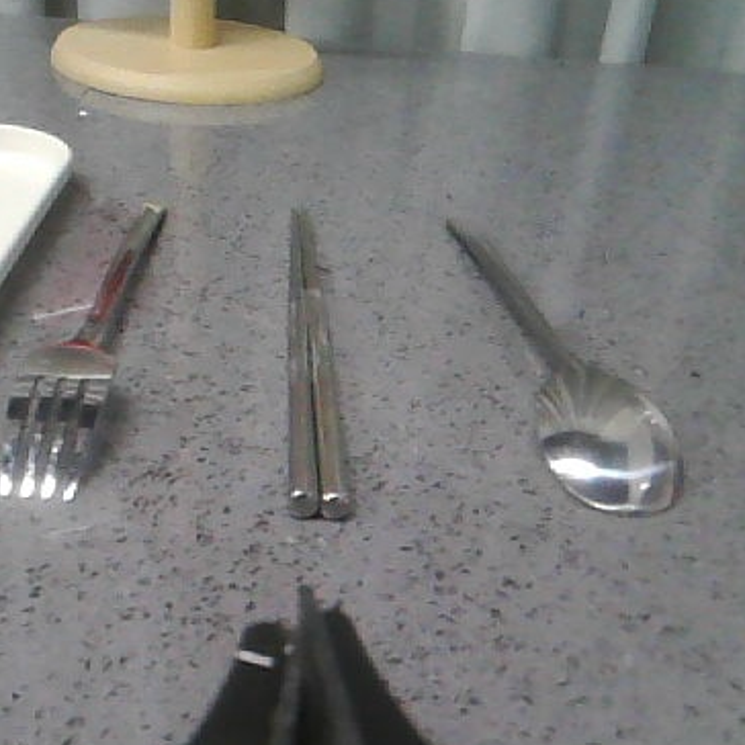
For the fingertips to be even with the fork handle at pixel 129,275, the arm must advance 22.9 centimetres.
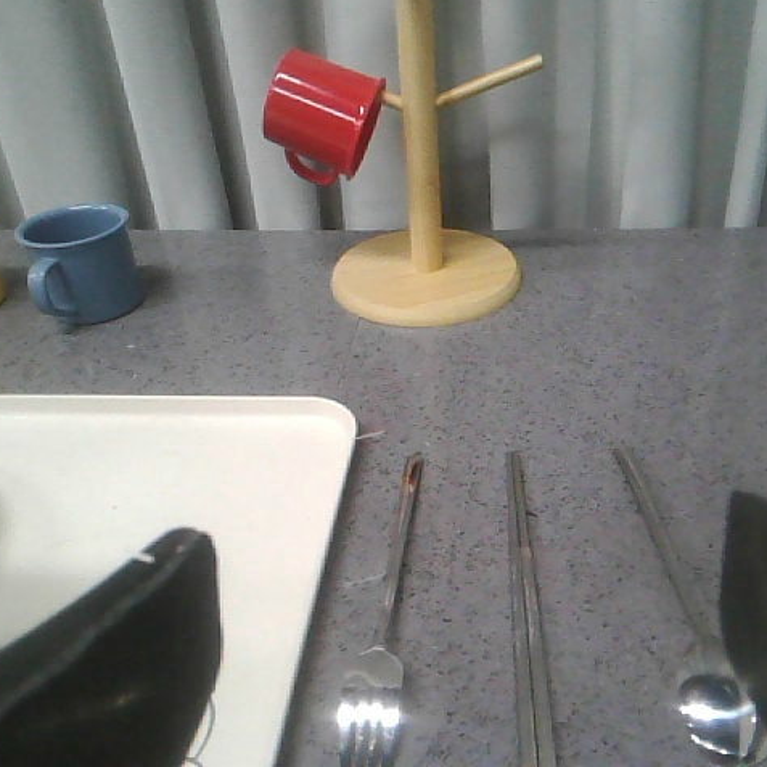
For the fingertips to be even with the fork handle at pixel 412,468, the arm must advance 29.7 centimetres.
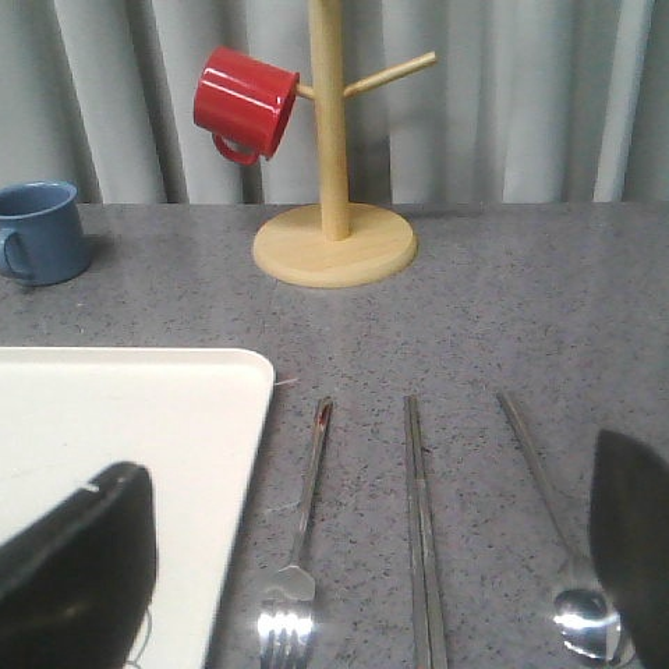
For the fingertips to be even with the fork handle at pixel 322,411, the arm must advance 29.5 centimetres.
